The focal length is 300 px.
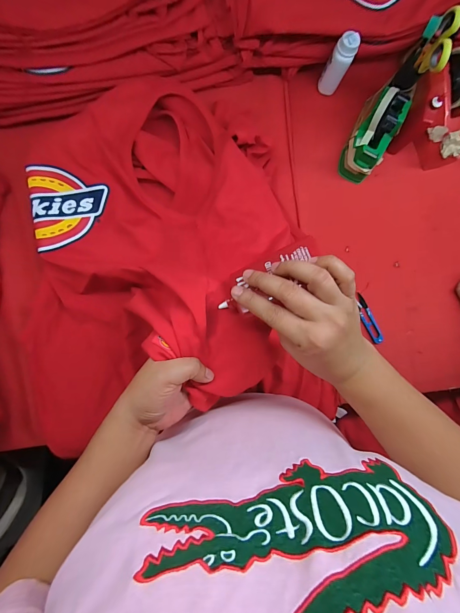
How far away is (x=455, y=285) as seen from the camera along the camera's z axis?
60.0cm

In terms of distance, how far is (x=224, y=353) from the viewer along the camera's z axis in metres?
0.34

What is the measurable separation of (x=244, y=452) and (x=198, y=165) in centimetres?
44.7

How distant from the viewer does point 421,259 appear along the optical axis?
0.60 m

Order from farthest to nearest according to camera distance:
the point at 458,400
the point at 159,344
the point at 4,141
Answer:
the point at 458,400
the point at 4,141
the point at 159,344

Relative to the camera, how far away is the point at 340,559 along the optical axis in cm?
17.8

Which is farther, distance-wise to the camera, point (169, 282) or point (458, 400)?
point (458, 400)

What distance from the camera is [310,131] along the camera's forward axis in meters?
0.60

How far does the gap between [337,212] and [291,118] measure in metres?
0.21

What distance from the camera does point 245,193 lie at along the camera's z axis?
1.601ft

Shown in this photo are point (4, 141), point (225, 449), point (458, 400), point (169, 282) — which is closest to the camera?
point (225, 449)

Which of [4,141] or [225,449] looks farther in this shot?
[4,141]

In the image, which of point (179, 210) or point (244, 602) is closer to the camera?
point (244, 602)

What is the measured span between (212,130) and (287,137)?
15.3 cm

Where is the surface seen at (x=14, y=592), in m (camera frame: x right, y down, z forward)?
(-0.185, 0.246, 0.257)

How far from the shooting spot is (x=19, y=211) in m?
0.53

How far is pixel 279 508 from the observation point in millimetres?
215

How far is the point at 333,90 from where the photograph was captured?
1.941 ft

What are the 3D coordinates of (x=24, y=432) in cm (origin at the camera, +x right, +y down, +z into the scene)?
(-34.5, 21.2, 50.2)

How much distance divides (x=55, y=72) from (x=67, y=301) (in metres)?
0.38

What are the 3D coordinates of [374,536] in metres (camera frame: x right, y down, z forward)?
(0.089, 0.142, 0.185)

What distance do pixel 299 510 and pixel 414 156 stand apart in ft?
2.23

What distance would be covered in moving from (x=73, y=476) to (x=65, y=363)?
0.794 feet
